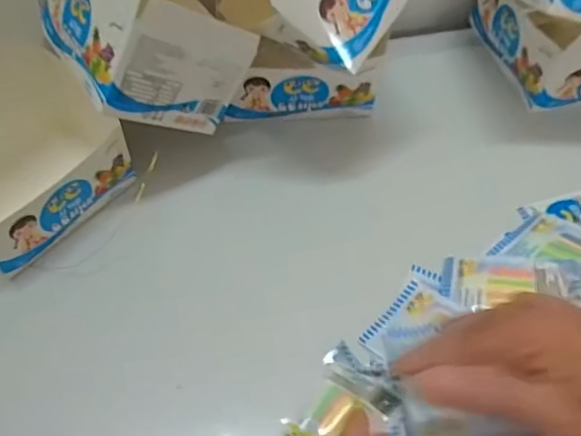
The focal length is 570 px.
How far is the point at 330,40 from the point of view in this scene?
1.323ft

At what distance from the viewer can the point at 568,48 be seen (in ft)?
1.695

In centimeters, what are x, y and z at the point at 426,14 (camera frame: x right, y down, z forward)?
(13.9, -21.3, 63.6)

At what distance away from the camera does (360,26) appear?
1.328ft

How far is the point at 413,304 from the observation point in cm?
42.4

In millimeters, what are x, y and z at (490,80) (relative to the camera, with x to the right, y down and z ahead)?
(188, -130, 581)

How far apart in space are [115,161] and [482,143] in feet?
1.123

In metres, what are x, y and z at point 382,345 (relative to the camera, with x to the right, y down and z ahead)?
(0.064, 0.091, 0.410)

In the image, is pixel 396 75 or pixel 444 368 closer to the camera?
pixel 444 368

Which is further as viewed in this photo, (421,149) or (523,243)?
(421,149)

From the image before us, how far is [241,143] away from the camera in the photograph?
0.536 meters

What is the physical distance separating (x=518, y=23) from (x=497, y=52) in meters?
0.041

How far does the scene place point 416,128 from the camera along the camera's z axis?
572 millimetres

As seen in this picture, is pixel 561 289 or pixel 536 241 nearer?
pixel 561 289

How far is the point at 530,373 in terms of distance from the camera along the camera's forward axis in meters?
0.276

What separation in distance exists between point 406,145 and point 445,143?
0.036 m

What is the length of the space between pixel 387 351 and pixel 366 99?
0.232 meters

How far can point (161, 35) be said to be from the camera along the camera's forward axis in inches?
15.13

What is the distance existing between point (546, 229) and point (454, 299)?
10.6cm

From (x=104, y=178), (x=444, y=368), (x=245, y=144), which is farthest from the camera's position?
(x=245, y=144)

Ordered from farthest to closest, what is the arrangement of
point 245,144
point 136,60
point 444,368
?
1. point 245,144
2. point 136,60
3. point 444,368

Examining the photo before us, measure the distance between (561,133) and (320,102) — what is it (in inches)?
9.10

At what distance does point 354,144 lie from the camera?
56.9 cm
